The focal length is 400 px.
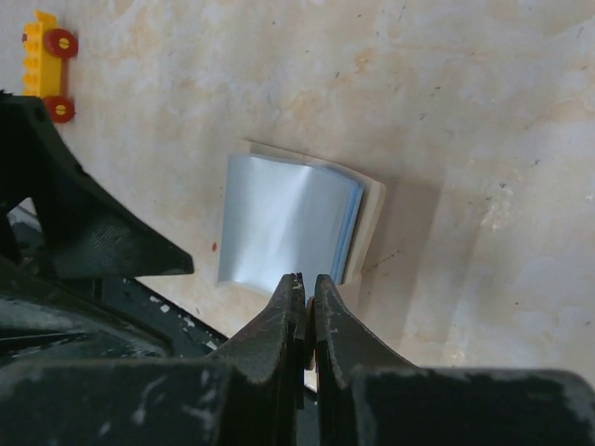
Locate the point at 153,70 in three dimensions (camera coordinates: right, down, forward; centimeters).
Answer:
(-12.0, -12.9, 34.5)

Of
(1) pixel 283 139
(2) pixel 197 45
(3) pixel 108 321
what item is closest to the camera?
(3) pixel 108 321

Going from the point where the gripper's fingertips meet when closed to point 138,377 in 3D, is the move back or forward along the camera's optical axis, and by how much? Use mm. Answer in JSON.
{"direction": "back", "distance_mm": 116}

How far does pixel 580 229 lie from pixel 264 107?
19.8 centimetres

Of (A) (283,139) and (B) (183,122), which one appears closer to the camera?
(A) (283,139)

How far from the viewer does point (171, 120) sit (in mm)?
334

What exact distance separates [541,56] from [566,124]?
0.109 feet

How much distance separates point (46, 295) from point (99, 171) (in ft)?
0.92

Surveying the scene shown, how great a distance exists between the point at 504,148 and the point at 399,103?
6.1cm

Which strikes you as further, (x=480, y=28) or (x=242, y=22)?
(x=242, y=22)

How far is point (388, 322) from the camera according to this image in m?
0.23

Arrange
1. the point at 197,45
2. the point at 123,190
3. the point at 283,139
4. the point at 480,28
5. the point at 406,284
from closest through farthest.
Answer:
the point at 480,28 < the point at 406,284 < the point at 283,139 < the point at 197,45 < the point at 123,190

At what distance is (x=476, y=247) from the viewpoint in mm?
197

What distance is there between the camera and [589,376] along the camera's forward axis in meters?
0.17

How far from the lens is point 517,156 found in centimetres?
18.3

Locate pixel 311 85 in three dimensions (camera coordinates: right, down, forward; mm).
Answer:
(9, -85, 251)

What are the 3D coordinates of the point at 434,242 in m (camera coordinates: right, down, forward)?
(0.073, 0.011, 0.210)

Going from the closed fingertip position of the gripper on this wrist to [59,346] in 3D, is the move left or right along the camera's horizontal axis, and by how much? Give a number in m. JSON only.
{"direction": "left", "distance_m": 0.100}

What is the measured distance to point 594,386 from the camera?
0.17 m

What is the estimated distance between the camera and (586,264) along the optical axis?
169 mm

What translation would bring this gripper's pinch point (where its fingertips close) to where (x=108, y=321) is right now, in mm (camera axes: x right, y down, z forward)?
(-81, 18, 18)

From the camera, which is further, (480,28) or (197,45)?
(197,45)

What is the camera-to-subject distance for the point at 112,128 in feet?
1.27

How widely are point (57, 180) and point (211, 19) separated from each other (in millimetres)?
169

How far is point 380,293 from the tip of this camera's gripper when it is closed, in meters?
0.09

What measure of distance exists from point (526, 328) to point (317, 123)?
16.2 cm

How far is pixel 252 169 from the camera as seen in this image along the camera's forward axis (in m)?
0.26
